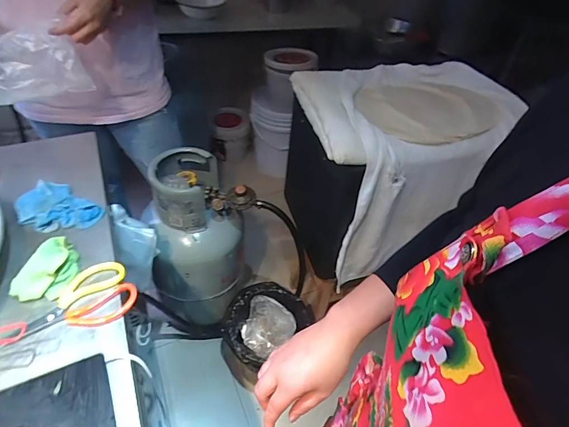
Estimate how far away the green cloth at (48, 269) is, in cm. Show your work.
Endpoints: (68, 240), (20, 302)
True size ≈ 12.5 cm
Size in the image = sqrt((68 - 20)^2 + (302 - 240)^2) = 78 px
Focal length ≈ 380 px
Distance = focal length * true size / size in the image = 380 * 12.5 / 78 = 60.9 cm
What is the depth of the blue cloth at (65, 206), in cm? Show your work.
Endpoints: (15, 201), (103, 216)
True size ≈ 16.6 cm
Size in the image = sqrt((103 - 15)^2 + (216 - 201)^2) = 89 px
Distance = focal length * true size / size in the image = 380 * 16.6 / 89 = 70.9 cm
